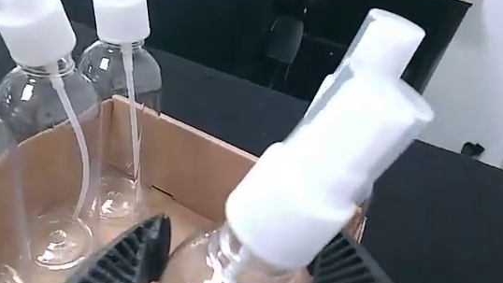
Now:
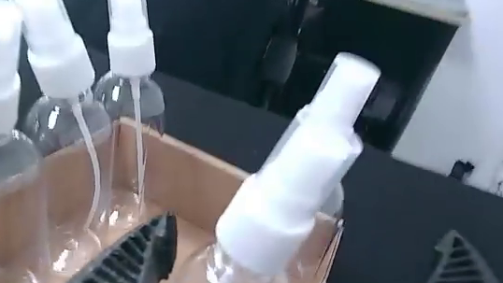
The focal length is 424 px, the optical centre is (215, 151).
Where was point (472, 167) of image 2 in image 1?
[482, 149]
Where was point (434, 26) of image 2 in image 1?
[445, 4]
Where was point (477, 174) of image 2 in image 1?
[487, 156]
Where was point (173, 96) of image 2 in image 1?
[171, 75]
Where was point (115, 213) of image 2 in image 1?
[108, 201]
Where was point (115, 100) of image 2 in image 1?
[103, 72]
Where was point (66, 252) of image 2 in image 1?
[53, 244]
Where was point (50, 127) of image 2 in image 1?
[25, 100]
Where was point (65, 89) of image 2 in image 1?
[39, 52]
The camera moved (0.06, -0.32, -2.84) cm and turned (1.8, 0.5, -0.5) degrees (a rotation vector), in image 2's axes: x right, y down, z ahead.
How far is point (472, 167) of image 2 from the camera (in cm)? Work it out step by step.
Same point in image 1: (482, 149)
Lens distortion: small
Corrected for the turn = (482, 149) rotated by (-1.8, -0.5, 0.5) degrees = (477, 165)
Disparity in x = 477 - 472 = 5 px, too small to triangulate
Estimated depth ≈ 140.2 cm
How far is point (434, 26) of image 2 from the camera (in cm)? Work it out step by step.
Same point in image 1: (445, 4)
Lens distortion: small
Corrected for the turn = (445, 4) rotated by (-1.8, -0.5, 0.5) degrees = (439, 21)
Disparity in x = 439 - 434 = 5 px, too small to triangulate
Estimated depth ≈ 128.0 cm
